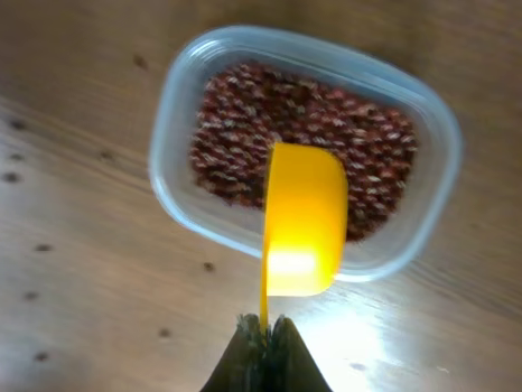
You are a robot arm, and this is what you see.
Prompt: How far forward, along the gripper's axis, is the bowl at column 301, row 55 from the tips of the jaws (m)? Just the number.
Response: 0.129

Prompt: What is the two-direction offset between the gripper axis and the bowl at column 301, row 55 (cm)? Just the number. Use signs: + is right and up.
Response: [1.4, 6.2]

